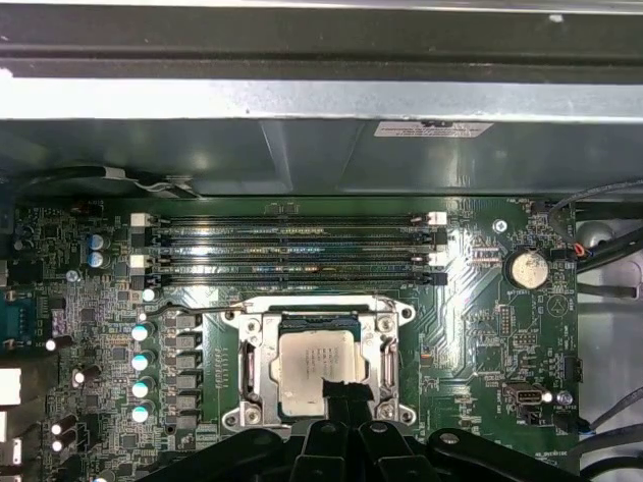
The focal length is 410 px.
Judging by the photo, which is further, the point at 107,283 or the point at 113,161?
the point at 107,283

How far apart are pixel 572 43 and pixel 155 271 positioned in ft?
0.64

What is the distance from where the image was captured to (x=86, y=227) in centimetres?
21.5

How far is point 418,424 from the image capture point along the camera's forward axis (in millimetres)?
219

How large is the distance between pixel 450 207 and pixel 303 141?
124 millimetres

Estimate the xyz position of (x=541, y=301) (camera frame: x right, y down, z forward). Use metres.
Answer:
(0.123, 0.034, 0.223)

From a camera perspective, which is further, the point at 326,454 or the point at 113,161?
the point at 113,161

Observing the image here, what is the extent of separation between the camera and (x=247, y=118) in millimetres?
69

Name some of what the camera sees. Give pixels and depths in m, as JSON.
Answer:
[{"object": "cpu", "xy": [315, 372], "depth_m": 0.209}, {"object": "motherboard", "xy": [486, 337], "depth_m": 0.221}, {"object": "metal-framed socket", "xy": [250, 361], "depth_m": 0.211}]

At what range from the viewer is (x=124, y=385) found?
21.3 centimetres

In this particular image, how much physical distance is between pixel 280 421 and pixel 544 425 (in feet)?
0.48

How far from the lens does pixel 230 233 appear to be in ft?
0.71

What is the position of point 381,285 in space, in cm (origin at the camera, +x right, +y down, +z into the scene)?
(3.3, 2.4, 21.9)

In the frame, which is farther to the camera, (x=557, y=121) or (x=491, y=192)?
(x=491, y=192)

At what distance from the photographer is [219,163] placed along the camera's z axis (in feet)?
0.53

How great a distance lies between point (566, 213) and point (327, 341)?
15.0cm

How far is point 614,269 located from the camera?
242 mm

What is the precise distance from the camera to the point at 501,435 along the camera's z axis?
220 mm
